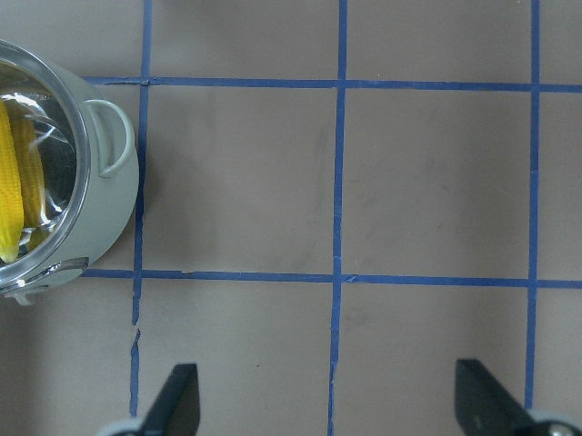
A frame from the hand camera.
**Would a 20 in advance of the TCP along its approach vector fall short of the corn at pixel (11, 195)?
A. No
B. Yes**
A.

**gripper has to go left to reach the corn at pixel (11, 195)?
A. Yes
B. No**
A.

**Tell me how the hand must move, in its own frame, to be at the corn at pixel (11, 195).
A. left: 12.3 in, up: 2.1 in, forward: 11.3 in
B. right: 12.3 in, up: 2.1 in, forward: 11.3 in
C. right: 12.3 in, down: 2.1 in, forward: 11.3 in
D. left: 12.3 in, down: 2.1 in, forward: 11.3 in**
A.

